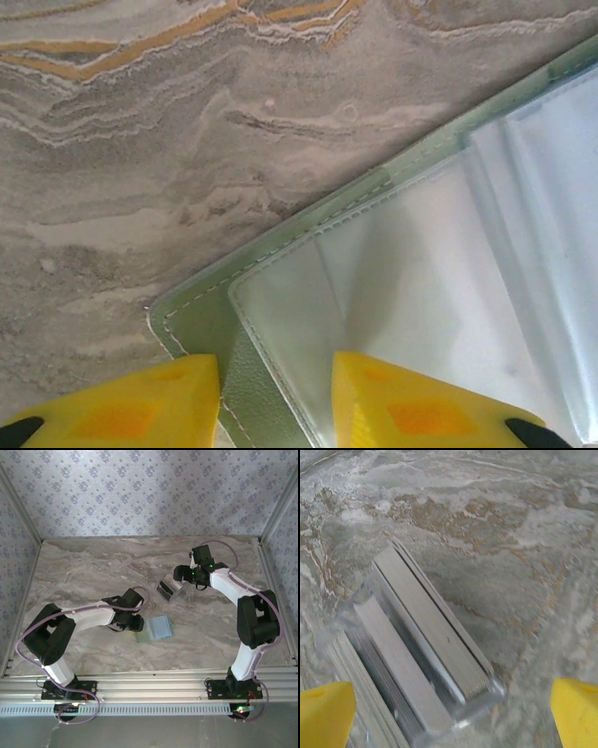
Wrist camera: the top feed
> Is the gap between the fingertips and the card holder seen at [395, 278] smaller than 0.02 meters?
No
